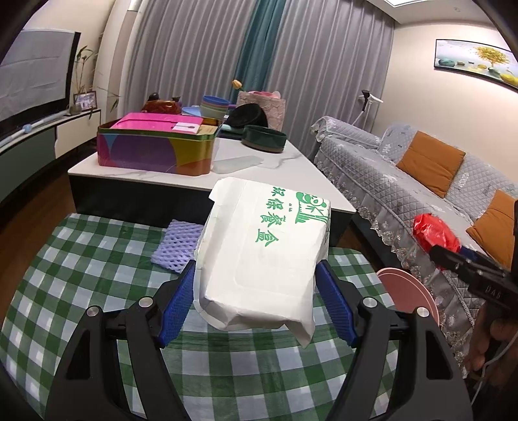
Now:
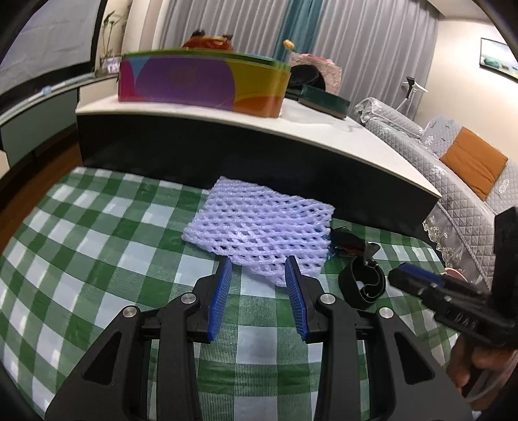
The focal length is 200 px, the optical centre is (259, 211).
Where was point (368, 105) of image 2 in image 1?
[323, 124]
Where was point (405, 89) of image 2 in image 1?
[361, 102]
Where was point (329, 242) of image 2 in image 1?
hidden
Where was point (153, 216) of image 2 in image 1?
[132, 248]
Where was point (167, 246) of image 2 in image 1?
[142, 267]
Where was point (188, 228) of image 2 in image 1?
[154, 254]
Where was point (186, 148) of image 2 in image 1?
[149, 202]
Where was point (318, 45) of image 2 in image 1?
[274, 69]
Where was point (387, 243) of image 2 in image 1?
hidden
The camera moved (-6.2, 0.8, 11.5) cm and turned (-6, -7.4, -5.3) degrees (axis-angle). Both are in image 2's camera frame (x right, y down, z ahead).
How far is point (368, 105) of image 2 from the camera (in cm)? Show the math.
In image 1: (323, 124)
Lens distortion: too large to triangulate
Estimated depth ≈ 130.8 cm
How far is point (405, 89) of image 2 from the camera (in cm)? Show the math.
In image 1: (361, 102)
Lens distortion: too large to triangulate
Estimated depth ≈ 143.9 cm
